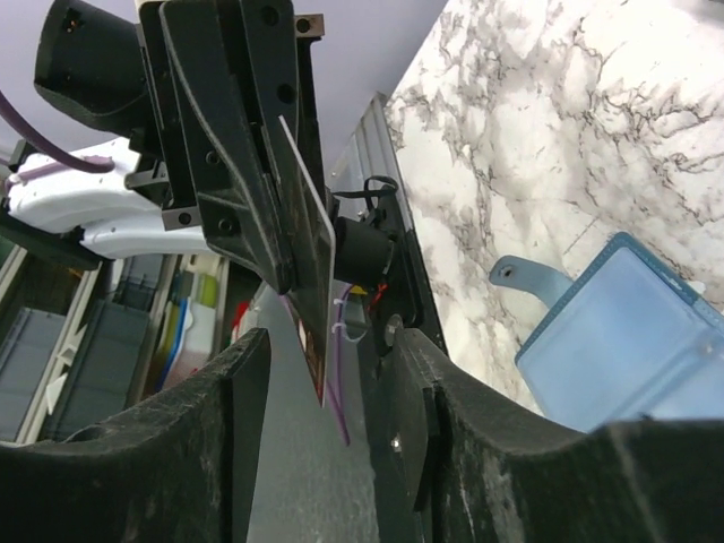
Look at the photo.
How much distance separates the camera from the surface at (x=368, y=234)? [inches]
About 19 inches.
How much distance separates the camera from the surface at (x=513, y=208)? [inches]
About 14 inches.
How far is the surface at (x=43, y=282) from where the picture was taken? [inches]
About 88 inches.
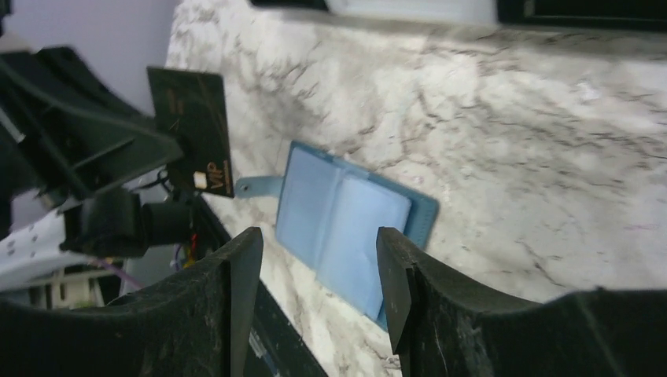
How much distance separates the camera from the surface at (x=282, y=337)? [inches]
About 14 inches.
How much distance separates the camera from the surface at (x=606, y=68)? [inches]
About 6 inches.
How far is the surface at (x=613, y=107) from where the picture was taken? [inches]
About 6 inches.
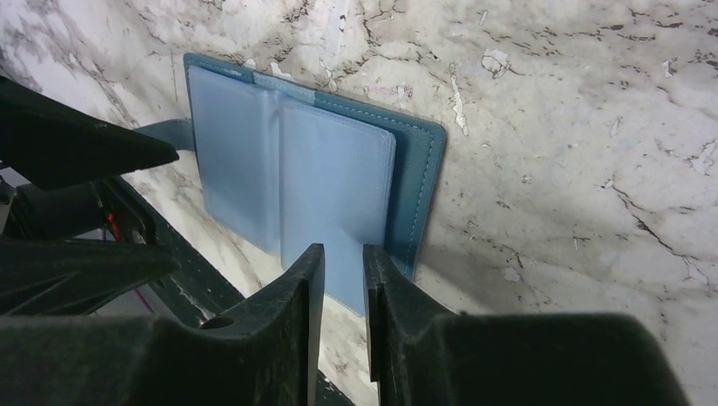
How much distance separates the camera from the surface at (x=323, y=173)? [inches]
About 7 inches.
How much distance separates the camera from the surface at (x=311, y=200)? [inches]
About 7 inches.
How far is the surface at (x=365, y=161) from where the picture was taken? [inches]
About 6 inches.
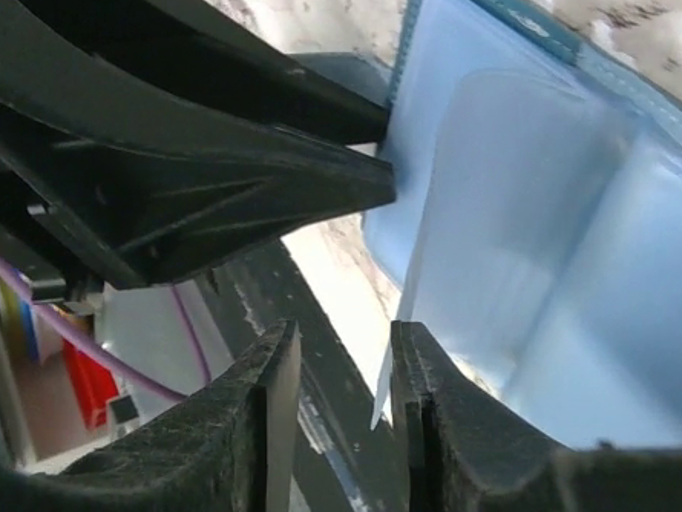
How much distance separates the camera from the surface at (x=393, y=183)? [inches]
About 7 inches.
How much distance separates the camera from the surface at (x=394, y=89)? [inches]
About 8 inches.
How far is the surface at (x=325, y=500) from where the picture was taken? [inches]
About 14 inches.
